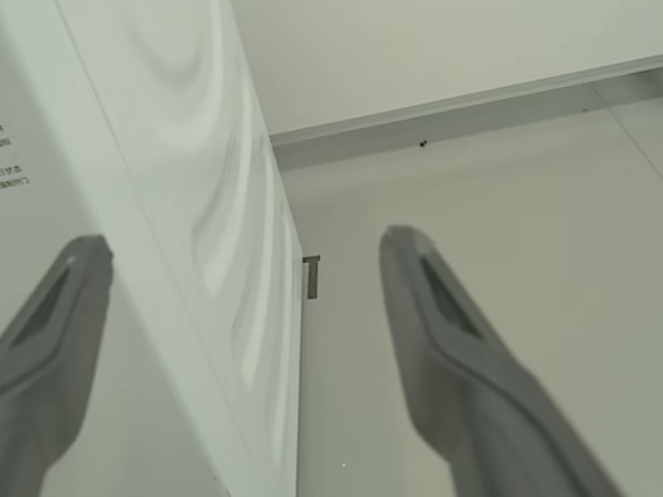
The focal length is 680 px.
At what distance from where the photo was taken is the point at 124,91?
0.34 metres

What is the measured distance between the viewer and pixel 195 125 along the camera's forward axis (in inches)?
18.08

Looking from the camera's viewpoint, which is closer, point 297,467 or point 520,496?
point 520,496

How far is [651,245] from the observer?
2.478 ft

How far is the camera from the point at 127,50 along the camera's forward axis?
0.35m

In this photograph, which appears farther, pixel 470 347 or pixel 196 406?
pixel 196 406

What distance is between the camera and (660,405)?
2.031 feet

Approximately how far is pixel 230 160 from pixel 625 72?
600 mm

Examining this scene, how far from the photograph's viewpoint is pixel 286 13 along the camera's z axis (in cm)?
79.8

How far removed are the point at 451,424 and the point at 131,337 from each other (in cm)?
28.5

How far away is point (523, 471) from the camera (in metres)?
0.07

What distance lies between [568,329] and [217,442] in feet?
1.33

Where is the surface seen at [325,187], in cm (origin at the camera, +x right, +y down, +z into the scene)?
(-1.1, -8.6, 94.7)

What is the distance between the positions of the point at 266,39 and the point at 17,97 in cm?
59.4

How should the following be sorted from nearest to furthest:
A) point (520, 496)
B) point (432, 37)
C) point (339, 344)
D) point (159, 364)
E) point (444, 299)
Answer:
point (520, 496), point (444, 299), point (159, 364), point (339, 344), point (432, 37)

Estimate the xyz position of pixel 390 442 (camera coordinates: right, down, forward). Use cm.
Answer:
(4.8, 16.9, 63.5)

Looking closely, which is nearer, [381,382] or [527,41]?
[381,382]

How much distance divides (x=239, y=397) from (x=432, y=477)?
0.21 meters

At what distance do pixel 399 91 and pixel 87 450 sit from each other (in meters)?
0.62

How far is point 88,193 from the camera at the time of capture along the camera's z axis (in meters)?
0.29

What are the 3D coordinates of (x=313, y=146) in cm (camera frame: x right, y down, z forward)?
(-2.9, -15.0, 98.2)

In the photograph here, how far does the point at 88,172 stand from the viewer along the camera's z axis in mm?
294

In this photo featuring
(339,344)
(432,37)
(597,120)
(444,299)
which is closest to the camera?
(444,299)
